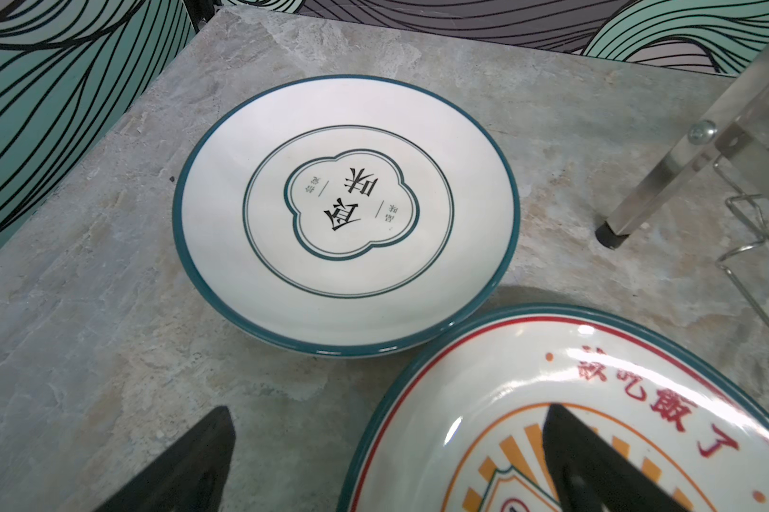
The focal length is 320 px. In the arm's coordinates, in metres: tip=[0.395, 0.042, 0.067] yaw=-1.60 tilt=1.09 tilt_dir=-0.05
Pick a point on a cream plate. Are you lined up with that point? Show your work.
Cream plate: pixel (345, 205)
Spot straight below the gripper: (383, 435)
Error right in the image ≈ -0.024 m
Error up in the image ≈ 0.121 m
Image right, in the arm's axes = (cos(yaw), sin(yaw)) = (cos(-1.60), sin(-1.60)) = (-0.029, -1.000)
Image up, in the arm's axes = (-sin(yaw), cos(yaw)) = (1.000, -0.029)
Move = error right × image right + error up × image up = -0.024 × (-0.029, -1.000) + 0.121 × (1.000, -0.029) = (0.122, 0.020) m
New position = tip + move = (0.395, 0.042) + (0.122, 0.020) = (0.517, 0.062) m
Length of the move = √(0.122² + 0.020²) = 0.124 m
Lined up (within 0.02 m)? 0.124 ≥ 0.02, so no
